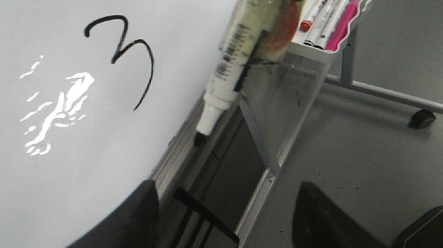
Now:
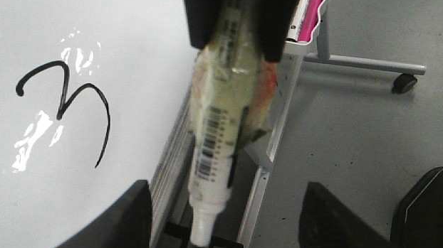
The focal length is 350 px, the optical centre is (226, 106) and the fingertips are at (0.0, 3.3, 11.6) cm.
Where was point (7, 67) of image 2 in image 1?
[81, 12]
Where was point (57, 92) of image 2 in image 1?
[115, 40]
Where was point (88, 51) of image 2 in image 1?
[147, 13]
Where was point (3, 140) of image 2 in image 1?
[65, 69]
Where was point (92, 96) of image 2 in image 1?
[142, 51]
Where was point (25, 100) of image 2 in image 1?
[89, 41]
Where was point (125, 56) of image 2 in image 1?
[175, 24]
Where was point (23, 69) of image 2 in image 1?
[93, 16]
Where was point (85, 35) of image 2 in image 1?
out of view
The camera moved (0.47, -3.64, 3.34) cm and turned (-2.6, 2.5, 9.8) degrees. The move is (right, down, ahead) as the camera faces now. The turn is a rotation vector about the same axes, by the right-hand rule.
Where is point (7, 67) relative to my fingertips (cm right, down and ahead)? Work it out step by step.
Match in image 1: (81, 12)
Lens distortion: small
Without the rotation = (81, 12) rotated by (2.6, -2.5, -9.8) degrees = (45, 21)
Disparity in y = 21 − 67 = -46 px
Pixels from centre = 21 − 106 = -85 px
Depth = (focal length × move down − pixels from centre × move ahead) / disparity = (350 × (-3.64) − (-85) × 3.34) / (-46) = (-1274 − (-283.9)) / (-46) = -990.1 / (-46) = 21.5 cm
Right of the camera ≈ -13.3 cm
Down from the camera ≈ -2.4 cm
Offset = (right, down, depth) − fingertips = (-13.3, -2.4, 21.5) − (0.0, 3.3, 11.6) = (-13.3, -5.7, 9.9) cm
Between the fingers? no
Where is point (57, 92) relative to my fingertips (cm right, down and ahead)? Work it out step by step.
Match in image 1: (115, 40)
Lens distortion: small
Without the rotation = (115, 40) rotated by (2.6, -2.5, -9.8) degrees = (86, 44)
Disparity in y = 44 − 92 = -48 px
Pixels from centre = 44 − 106 = -62 px
Depth = (focal length × move down − pixels from centre × move ahead) / disparity = (350 × (-3.64) − (-62) × 3.34) / (-48) = (-1274 − (-207.08)) / (-48) = -1066.92 / (-48) = 22.2 cm
Right of the camera = (x − centre x) × depth / focal length = (57 − 226) × 22.2 / 350 = -10.7 cm
Down from the camera = (y − centre y) × depth / focal length = (92 − 106) × 22.2 / 350 = -0.9 cm
Offset = (right, down, depth) − fingertips = (-10.7, -0.9, 22.2) − (0.0, 3.3, 11.6) = (-10.7, -4.2, 10.6) cm
Between the fingers? no
